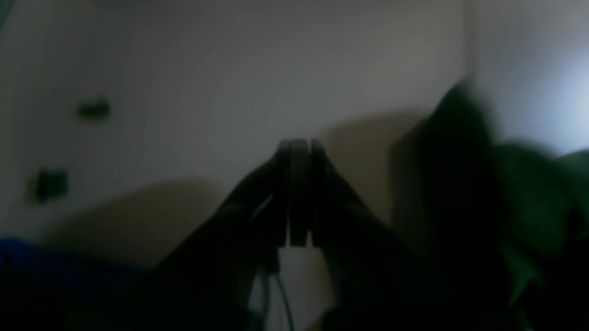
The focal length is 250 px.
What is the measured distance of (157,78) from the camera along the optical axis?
0.150m

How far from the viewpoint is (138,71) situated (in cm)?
15.0

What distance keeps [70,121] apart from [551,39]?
0.298 metres

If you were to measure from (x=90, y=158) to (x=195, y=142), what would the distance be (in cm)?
6.2

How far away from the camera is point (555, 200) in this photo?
0.115 metres

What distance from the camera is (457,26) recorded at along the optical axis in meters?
0.152

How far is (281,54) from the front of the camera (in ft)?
0.495

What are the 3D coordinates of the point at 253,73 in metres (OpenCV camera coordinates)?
(-0.027, -0.057, 0.150)

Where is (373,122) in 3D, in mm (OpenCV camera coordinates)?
(44, -27, 147)

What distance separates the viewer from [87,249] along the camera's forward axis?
140mm

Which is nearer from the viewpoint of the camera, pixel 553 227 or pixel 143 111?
pixel 553 227

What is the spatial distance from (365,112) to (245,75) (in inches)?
2.96

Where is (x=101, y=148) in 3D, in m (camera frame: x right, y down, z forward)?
(-0.116, -0.012, 0.146)

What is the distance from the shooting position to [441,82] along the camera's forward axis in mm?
150

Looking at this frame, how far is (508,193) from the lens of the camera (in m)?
0.110

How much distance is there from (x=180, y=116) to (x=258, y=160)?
5.4 cm

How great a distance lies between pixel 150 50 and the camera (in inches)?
5.96

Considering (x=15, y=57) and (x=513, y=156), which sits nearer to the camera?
(x=513, y=156)

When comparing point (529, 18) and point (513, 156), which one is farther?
point (529, 18)

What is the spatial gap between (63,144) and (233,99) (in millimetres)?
104
